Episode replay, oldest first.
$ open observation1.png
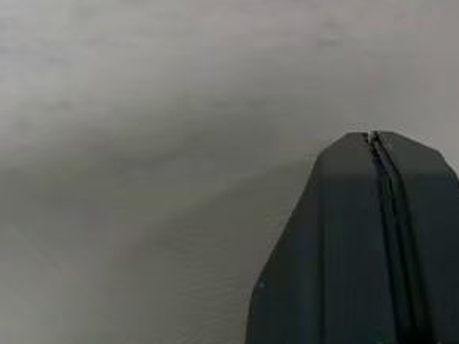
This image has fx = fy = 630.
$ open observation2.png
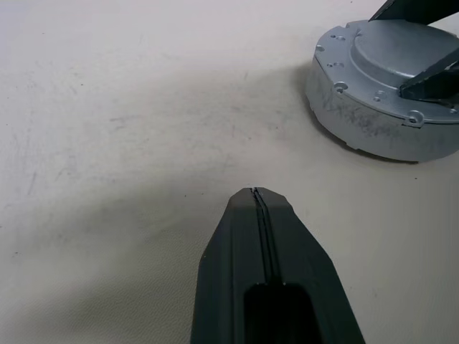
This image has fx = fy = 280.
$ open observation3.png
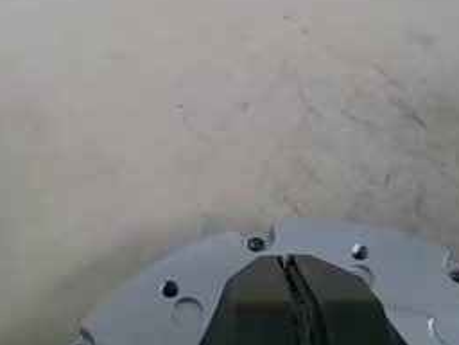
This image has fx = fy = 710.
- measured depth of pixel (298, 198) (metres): 0.166
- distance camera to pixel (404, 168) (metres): 0.181
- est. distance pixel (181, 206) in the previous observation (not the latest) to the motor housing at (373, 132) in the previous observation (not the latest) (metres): 0.095
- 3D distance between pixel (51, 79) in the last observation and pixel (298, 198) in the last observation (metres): 0.064
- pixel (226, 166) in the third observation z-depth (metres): 0.166
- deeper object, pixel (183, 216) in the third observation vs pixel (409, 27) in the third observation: pixel (409, 27) in the third observation
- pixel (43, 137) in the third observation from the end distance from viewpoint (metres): 0.114
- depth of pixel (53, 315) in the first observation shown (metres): 0.097
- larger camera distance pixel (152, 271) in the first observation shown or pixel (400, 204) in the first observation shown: pixel (152, 271) in the first observation shown
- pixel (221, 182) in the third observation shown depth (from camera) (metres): 0.162
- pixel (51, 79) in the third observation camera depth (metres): 0.166
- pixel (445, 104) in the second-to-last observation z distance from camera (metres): 0.125
